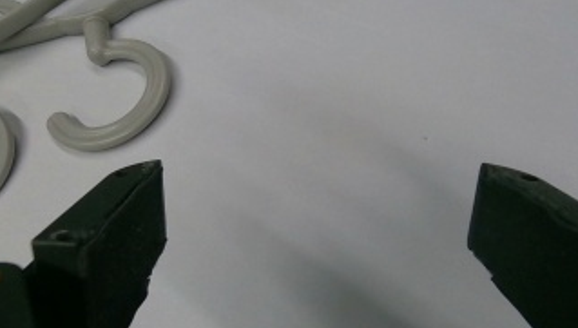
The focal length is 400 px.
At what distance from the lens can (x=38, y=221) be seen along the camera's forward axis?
0.550 ft

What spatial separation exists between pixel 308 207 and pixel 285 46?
8.9 centimetres

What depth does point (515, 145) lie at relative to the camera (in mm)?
161

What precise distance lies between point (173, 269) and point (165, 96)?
8.3 cm

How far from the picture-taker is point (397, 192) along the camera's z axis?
0.157m

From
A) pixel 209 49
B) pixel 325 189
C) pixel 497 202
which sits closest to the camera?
pixel 497 202

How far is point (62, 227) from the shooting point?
65mm

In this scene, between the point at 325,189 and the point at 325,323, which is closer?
the point at 325,323

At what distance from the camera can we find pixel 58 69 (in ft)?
0.689

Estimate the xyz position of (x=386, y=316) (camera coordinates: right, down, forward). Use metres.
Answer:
(0.033, 0.052, 0.137)

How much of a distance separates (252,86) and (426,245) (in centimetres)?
10.6

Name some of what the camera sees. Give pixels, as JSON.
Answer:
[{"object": "hanger hooks", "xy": [156, 89]}]

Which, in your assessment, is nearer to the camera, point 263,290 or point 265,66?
point 263,290

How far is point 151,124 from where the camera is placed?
186 millimetres

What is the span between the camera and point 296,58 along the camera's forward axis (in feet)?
0.643

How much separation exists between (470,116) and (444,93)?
16mm

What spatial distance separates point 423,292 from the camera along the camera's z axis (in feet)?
0.456

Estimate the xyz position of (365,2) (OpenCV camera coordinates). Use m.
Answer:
(0.041, -0.087, 0.210)
